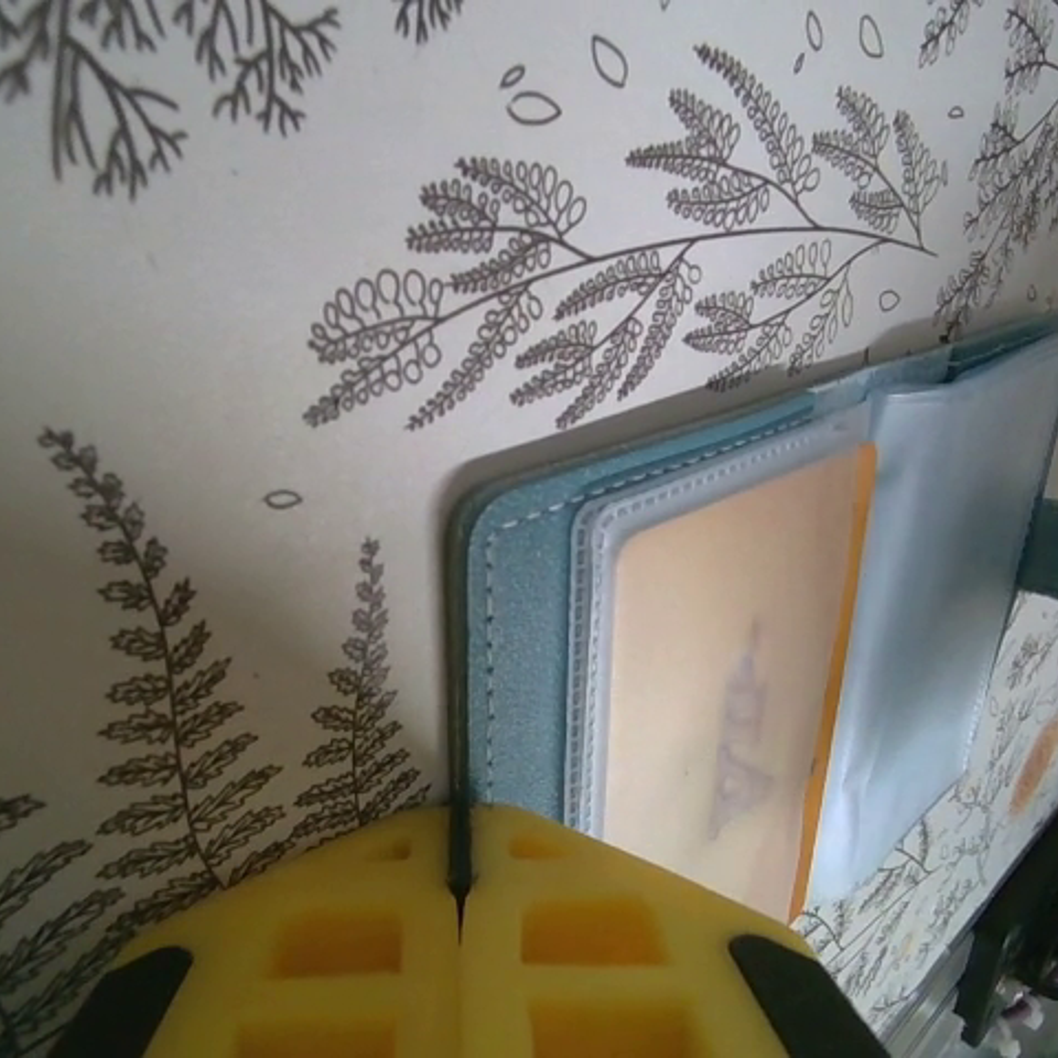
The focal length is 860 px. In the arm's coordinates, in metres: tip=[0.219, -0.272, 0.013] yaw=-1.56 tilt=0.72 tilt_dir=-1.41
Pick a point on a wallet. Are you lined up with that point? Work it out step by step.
Wallet: at (726, 627)
Where the gripper would land, going straight down: (448, 836)
Offset right in the image ≈ 0.038 m
Offset up in the image ≈ 0.017 m
Image right, in the arm's axes = (cos(yaw), sin(yaw)) = (cos(-1.56), sin(-1.56)) = (0.011, -1.000)
Image up, in the arm's axes = (-sin(yaw), cos(yaw)) = (1.000, 0.011)
Move = offset right × image right + offset up × image up = 0.038 × (0.011, -1.000) + 0.017 × (1.000, 0.011) = (0.017, -0.038) m
New position = tip + move = (0.219, -0.272) + (0.017, -0.038) = (0.236, -0.310) m
Length of the move = √(0.017² + (-0.038)²) = 0.042 m
Lined up (within 0.02 m)? 0.042 ≥ 0.02, so no
